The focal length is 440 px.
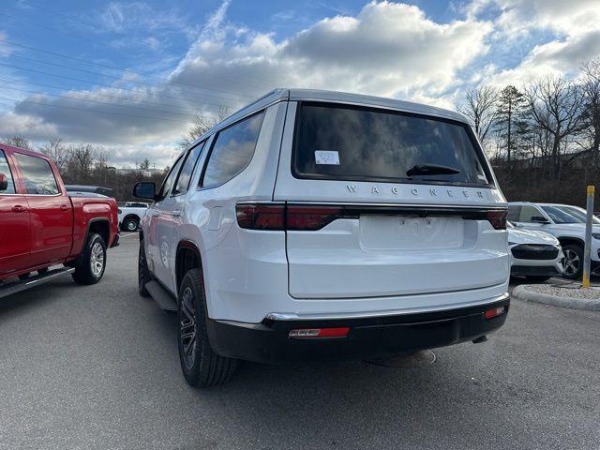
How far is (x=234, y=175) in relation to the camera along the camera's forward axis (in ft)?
8.94

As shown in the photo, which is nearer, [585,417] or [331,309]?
[331,309]

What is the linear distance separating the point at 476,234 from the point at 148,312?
13.2ft

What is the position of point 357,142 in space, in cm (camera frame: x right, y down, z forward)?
(34, -49, 260)

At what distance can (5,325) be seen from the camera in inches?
187

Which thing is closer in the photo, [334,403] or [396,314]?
[396,314]

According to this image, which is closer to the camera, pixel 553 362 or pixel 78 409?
pixel 78 409

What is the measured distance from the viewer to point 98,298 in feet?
19.9

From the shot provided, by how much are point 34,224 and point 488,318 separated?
15.9 feet

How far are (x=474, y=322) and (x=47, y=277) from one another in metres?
5.05

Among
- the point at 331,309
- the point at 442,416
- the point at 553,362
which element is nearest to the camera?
the point at 331,309

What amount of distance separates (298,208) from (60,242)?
4.69m

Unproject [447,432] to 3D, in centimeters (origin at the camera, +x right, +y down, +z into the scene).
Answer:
(89, 125, 263)

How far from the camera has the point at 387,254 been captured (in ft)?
8.11

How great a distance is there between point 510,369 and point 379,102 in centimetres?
249

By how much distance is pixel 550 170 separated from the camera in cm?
4100

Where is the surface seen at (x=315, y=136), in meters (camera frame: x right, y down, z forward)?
(0.09, -0.51, 2.52)

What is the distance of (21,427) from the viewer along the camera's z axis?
2633mm

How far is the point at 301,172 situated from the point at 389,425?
5.40 feet

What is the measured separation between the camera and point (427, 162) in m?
2.78

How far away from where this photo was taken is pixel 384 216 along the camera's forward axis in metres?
2.49

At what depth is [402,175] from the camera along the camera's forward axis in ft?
8.67

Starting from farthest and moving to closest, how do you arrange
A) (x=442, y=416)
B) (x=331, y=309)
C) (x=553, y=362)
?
(x=553, y=362) > (x=442, y=416) > (x=331, y=309)
